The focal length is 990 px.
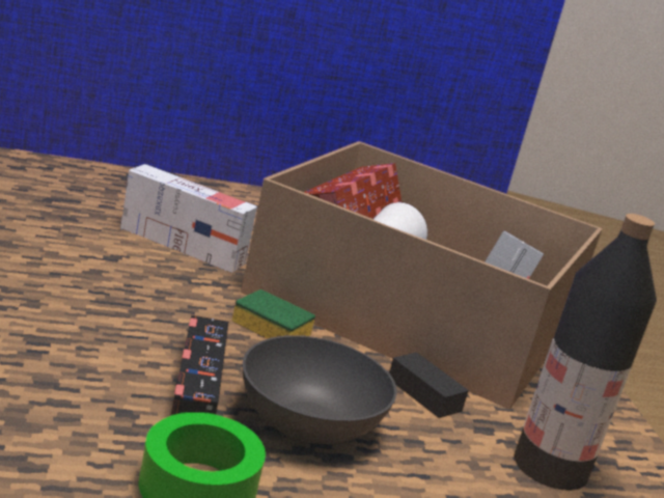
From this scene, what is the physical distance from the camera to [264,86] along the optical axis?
1707mm

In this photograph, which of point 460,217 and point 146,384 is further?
point 460,217

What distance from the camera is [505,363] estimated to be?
1221mm

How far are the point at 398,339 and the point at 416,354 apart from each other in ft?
0.128

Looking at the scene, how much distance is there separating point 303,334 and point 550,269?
0.420 m

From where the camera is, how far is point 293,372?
1.158 meters

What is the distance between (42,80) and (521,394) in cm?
93.7

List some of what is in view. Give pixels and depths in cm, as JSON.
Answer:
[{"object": "bowl", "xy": [316, 388], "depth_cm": 115.8}, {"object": "sponge", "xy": [272, 315], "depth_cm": 126.0}, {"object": "block", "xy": [429, 385], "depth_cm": 118.5}]

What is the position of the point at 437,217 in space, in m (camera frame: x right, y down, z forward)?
(0.163, -0.049, 1.533)

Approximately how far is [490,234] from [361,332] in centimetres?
31.3

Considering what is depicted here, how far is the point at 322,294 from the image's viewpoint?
4.309ft

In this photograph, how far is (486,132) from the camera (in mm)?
1807

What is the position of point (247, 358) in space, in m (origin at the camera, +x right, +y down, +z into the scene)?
(-0.093, 0.121, 1.095)

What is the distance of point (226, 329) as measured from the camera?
1188 mm

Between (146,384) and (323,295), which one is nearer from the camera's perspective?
(146,384)

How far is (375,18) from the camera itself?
5.536 ft

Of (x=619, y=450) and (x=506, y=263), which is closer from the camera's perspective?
(x=619, y=450)

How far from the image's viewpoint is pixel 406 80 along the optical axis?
5.715 feet
